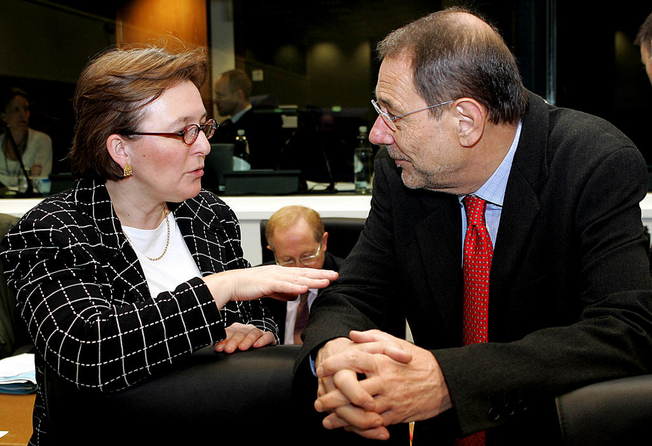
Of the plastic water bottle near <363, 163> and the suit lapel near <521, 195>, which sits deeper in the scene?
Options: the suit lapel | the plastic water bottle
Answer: the plastic water bottle
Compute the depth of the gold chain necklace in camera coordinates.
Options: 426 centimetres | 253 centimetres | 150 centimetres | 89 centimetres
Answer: 150 centimetres
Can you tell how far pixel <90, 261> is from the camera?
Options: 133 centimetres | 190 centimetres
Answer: 133 centimetres
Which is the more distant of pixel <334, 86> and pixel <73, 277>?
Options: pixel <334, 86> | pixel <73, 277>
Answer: pixel <334, 86>
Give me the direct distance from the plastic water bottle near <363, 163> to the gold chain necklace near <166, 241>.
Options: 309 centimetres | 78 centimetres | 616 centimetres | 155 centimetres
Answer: 155 centimetres
